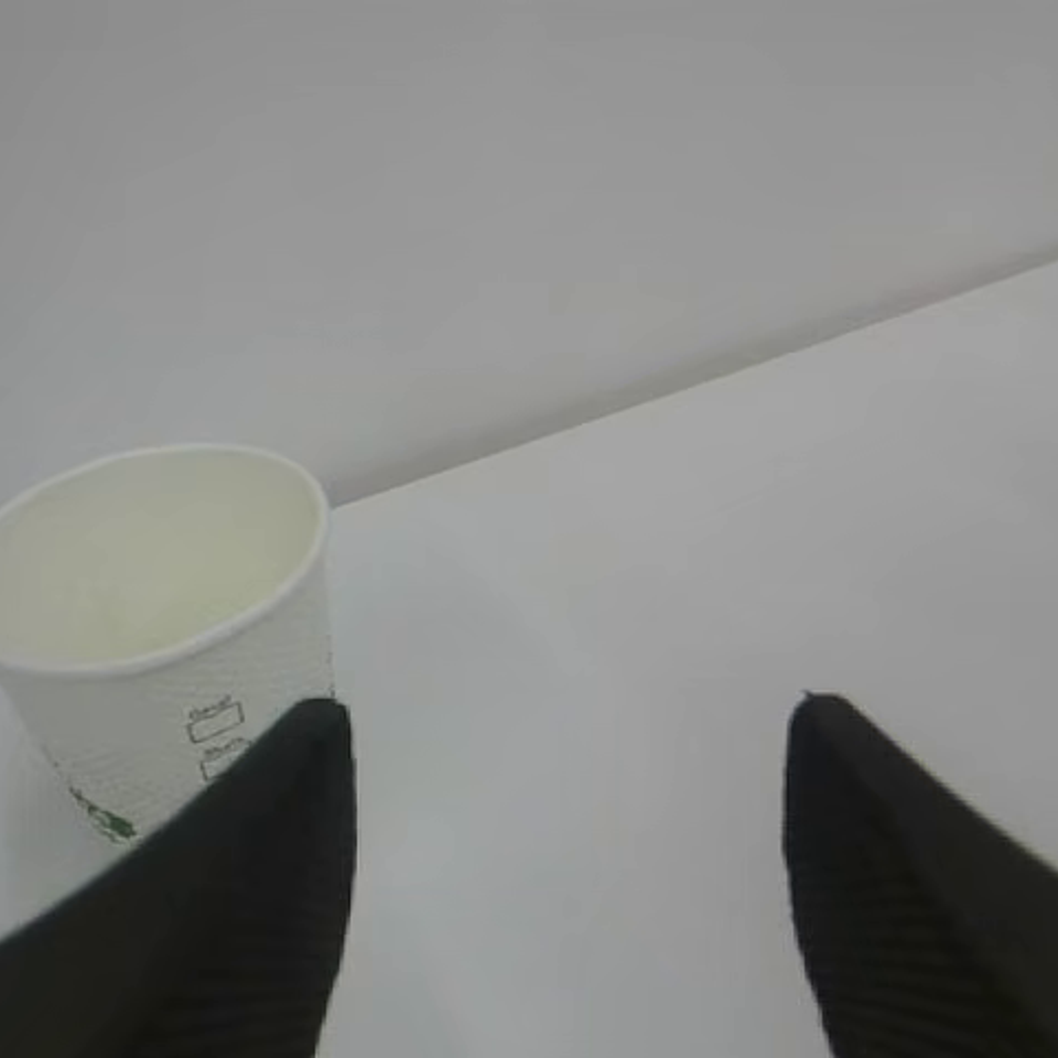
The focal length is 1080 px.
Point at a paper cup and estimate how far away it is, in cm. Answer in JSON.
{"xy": [139, 596], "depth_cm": 30.8}
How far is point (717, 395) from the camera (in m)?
0.540
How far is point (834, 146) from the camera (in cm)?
53.5
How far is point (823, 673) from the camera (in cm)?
37.3
